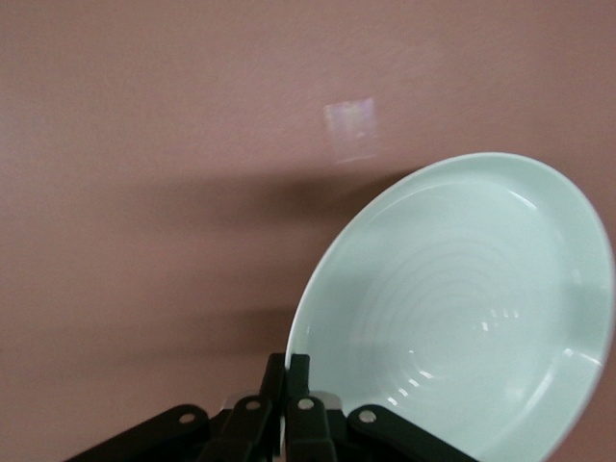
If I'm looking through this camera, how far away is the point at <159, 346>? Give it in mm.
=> approximately 220 mm
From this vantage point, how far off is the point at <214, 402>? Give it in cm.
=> approximately 22.8 cm
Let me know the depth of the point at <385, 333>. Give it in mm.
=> approximately 168 mm
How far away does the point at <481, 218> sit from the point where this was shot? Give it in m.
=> approximately 0.161 m
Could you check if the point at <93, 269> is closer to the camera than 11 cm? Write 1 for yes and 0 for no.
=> 0
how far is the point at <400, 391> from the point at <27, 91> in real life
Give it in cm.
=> approximately 23.8 cm
